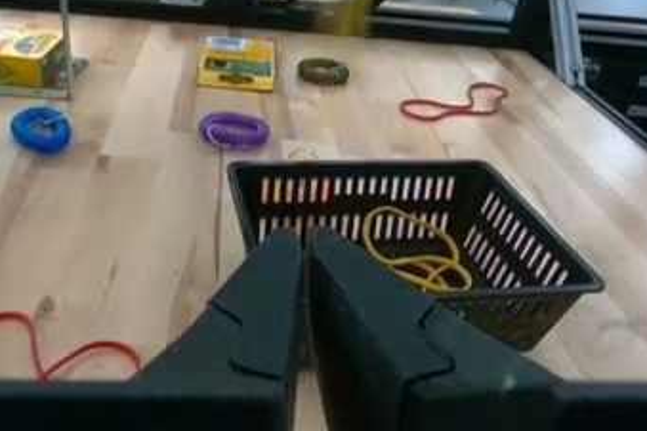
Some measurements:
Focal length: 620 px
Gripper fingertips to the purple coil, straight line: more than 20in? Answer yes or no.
No.

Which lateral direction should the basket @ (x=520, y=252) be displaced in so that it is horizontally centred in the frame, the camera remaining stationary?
Left.

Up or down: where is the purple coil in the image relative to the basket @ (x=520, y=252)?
Up.

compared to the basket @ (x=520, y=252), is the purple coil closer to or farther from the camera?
Farther.

